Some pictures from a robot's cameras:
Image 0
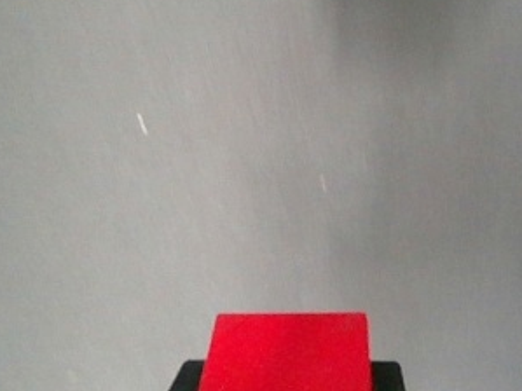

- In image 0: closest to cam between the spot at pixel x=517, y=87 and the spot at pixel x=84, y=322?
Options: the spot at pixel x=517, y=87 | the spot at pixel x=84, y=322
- the spot at pixel x=517, y=87
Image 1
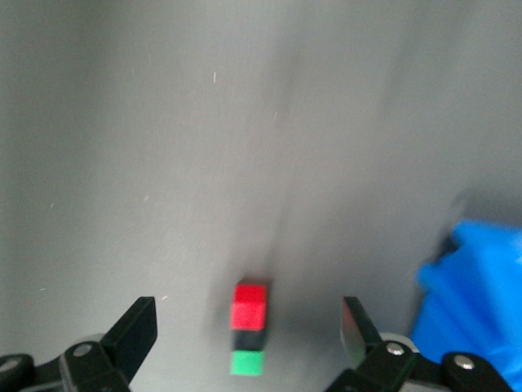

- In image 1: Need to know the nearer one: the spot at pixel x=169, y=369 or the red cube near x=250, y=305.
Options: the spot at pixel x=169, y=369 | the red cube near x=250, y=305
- the red cube near x=250, y=305
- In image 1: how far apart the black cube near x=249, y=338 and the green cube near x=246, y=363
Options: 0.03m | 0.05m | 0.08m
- 0.03m
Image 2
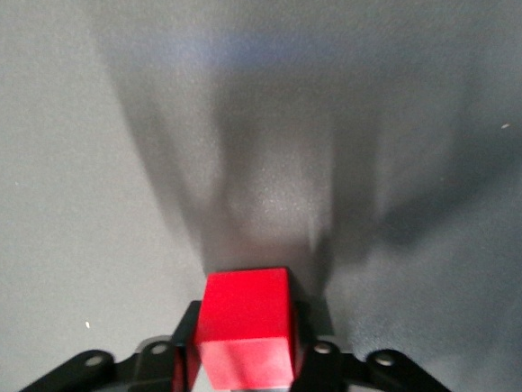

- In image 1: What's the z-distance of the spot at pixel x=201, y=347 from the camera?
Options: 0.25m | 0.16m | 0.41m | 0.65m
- 0.41m
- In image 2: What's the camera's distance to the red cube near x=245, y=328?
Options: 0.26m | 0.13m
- 0.13m
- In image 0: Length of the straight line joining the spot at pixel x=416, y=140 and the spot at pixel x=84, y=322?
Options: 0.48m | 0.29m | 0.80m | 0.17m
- 0.17m
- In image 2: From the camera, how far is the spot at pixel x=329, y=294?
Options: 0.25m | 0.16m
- 0.16m
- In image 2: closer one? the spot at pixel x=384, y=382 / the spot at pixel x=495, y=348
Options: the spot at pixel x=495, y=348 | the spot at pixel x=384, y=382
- the spot at pixel x=384, y=382
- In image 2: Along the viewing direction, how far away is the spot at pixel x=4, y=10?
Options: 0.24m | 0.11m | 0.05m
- 0.11m
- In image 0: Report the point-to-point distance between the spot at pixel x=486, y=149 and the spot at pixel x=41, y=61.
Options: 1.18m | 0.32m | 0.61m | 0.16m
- 0.16m
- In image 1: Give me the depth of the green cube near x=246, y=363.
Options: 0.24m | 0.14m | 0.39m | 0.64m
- 0.39m
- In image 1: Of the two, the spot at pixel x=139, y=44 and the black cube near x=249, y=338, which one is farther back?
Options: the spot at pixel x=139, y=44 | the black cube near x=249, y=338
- the black cube near x=249, y=338
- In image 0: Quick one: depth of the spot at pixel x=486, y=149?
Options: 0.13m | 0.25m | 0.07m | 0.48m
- 0.25m
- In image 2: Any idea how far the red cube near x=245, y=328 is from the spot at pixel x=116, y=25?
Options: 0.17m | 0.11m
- 0.11m
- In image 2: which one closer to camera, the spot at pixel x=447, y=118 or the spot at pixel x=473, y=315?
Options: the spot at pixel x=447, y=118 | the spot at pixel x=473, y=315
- the spot at pixel x=447, y=118
